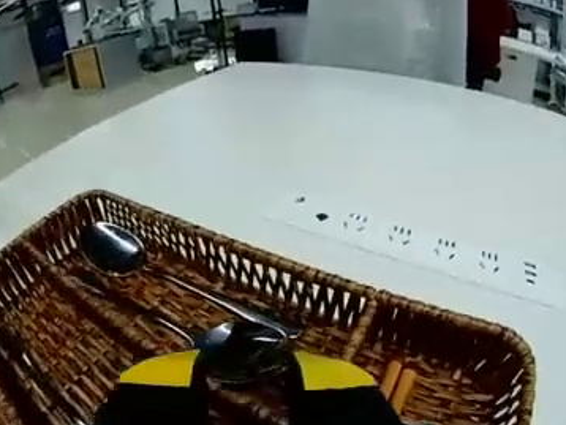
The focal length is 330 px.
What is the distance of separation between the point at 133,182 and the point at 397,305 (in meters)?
0.33

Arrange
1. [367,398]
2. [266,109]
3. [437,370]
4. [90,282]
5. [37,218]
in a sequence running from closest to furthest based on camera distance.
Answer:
[367,398] → [437,370] → [90,282] → [37,218] → [266,109]

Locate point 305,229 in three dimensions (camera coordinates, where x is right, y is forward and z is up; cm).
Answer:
(2.0, 28.5, -1.5)

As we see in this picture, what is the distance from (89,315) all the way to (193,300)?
3.14 inches

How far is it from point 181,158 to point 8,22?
19.893 ft

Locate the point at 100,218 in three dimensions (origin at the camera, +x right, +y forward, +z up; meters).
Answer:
(-0.161, 0.267, -0.006)

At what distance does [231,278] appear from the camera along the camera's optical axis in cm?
23.0

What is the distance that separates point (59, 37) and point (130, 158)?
19.439 ft

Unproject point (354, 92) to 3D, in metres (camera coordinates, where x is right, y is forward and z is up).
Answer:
(0.142, 0.605, 0.228)

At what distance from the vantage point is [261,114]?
1.716ft

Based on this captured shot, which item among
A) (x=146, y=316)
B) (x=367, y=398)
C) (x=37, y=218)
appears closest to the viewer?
(x=367, y=398)

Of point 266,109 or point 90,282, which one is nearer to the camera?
point 90,282

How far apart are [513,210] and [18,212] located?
22.88 inches

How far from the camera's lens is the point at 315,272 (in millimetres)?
178

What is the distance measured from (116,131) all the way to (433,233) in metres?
0.51

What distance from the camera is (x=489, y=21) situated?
4.308ft

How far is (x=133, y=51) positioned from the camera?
13.586ft

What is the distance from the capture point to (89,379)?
0.16 metres

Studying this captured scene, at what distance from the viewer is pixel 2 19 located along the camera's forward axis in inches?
130.65

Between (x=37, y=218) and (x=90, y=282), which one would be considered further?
(x=37, y=218)

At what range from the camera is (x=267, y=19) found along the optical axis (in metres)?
3.54

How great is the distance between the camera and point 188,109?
571 millimetres

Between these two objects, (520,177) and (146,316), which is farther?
(520,177)
